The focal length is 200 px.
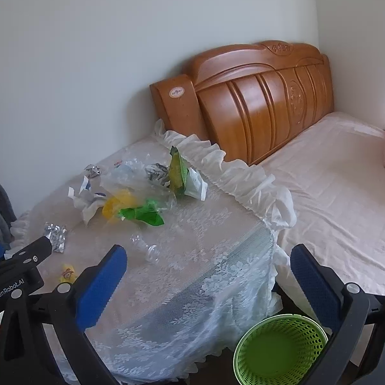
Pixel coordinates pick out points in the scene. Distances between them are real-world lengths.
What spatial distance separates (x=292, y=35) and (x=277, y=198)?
1261 mm

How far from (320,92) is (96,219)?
58.79 inches

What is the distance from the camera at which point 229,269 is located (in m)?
0.315

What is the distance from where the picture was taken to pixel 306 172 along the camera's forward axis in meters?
0.843

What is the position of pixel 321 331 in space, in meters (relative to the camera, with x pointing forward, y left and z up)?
(0.350, -0.339, -0.384)

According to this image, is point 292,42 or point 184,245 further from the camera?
point 292,42

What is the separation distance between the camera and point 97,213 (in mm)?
464

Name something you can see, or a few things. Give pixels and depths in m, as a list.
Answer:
- bed (353,204): 0.645 m

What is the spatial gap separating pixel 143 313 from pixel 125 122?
64.2 centimetres

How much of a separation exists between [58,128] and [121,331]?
64.8 centimetres

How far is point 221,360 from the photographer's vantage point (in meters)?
0.629

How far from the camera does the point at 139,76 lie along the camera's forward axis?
62.5 centimetres

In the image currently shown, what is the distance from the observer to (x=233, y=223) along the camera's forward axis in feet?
1.185

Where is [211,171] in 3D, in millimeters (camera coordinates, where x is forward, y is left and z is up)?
(475, -47, 52)

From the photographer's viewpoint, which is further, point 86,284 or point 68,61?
point 68,61

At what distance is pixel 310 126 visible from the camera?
112.6 cm

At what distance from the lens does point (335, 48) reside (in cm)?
94.6

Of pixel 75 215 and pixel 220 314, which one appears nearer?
pixel 220 314
